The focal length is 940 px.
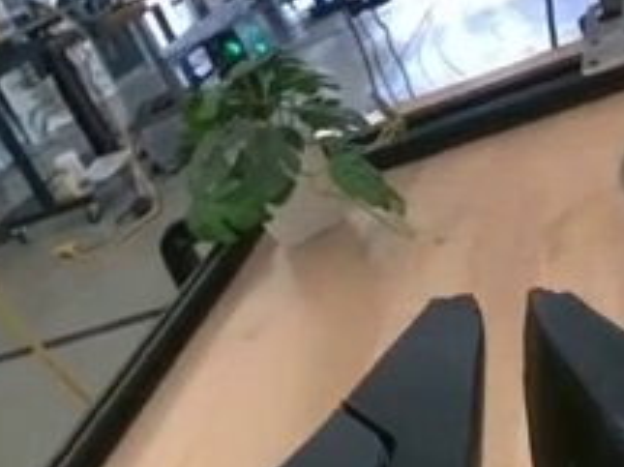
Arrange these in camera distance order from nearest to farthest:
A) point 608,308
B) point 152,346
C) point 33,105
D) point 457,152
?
1. point 608,308
2. point 152,346
3. point 457,152
4. point 33,105

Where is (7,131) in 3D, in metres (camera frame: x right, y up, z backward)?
(-1.244, 0.426, -3.987)

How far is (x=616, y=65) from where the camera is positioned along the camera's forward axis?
0.676 m

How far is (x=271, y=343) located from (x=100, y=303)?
8.803ft

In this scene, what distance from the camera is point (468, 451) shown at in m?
0.069

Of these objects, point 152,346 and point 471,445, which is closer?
point 471,445

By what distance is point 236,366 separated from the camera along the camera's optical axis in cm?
58.9

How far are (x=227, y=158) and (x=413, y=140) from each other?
0.546 feet

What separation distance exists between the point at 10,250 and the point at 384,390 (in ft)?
14.456

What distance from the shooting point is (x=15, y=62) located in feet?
12.920

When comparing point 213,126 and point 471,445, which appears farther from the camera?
point 213,126

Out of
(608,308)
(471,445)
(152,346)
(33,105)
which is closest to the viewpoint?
(471,445)

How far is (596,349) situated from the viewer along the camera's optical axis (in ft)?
0.280

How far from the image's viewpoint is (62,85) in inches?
156.28

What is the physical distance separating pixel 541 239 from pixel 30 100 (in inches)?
146.61

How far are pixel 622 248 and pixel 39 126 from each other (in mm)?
3773

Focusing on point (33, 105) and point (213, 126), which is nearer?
point (213, 126)

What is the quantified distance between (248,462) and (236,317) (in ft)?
0.575

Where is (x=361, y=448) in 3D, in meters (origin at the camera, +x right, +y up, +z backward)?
(0.004, -0.015, -0.069)

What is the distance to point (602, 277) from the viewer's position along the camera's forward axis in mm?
479

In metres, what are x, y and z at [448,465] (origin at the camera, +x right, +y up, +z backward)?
(0.010, -0.016, -0.066)

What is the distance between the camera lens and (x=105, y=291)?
3.248 metres

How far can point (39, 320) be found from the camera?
3324mm
